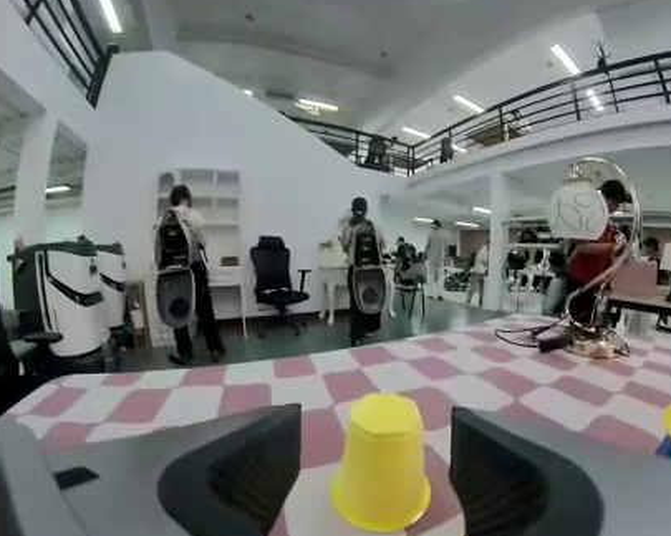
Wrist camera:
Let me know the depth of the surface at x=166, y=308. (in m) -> about 1.825m
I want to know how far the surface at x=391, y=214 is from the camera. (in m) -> about 6.163m
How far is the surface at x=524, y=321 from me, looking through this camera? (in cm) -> about 57.7cm
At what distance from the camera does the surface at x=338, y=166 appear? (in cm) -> about 351.7cm
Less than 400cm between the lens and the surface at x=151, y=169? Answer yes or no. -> yes
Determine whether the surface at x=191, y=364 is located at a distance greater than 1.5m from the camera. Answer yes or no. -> yes
